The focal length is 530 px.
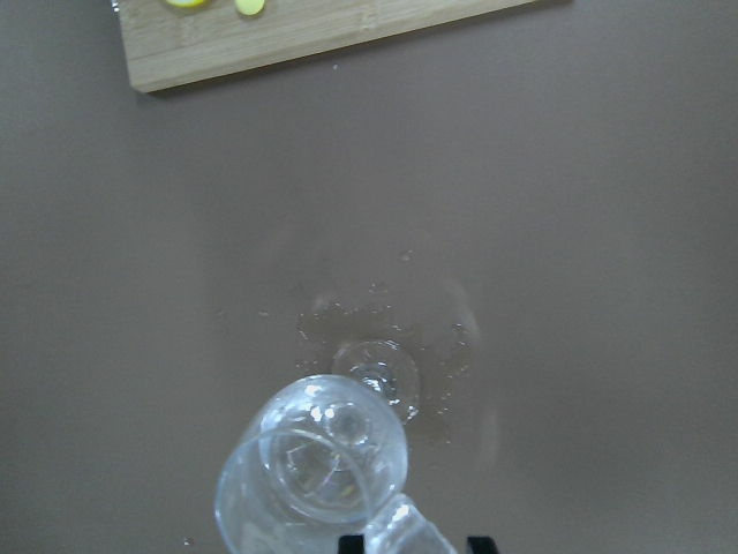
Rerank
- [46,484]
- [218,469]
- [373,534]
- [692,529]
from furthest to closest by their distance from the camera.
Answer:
1. [46,484]
2. [218,469]
3. [692,529]
4. [373,534]

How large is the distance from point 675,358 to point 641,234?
0.087 m

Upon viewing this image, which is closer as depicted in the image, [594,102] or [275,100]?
[594,102]

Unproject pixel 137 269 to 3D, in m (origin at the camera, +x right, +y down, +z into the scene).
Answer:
(-0.185, -0.005, 0.425)

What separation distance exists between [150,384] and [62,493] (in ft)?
0.415

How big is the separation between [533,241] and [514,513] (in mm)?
194

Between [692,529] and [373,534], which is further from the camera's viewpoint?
[692,529]

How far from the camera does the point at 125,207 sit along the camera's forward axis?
425mm

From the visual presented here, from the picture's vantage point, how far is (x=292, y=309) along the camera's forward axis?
405 mm

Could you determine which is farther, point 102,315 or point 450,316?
point 102,315

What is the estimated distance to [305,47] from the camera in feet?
1.254

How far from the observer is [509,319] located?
1.241 feet

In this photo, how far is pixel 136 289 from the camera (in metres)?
0.426

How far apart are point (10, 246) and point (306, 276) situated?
0.844 ft

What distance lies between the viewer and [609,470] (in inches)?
14.59

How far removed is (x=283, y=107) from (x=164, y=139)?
0.325 feet

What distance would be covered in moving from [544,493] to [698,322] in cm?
15.8

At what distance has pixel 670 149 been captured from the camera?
1.169ft

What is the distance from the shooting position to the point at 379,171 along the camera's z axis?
0.390 metres

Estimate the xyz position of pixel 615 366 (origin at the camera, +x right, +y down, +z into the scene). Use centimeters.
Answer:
(16.9, 6.3, 36.7)

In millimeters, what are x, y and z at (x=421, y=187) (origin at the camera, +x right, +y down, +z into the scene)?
(37, -63, 385)

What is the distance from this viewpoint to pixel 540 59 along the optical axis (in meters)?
0.368

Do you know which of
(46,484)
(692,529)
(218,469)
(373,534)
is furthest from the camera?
(46,484)
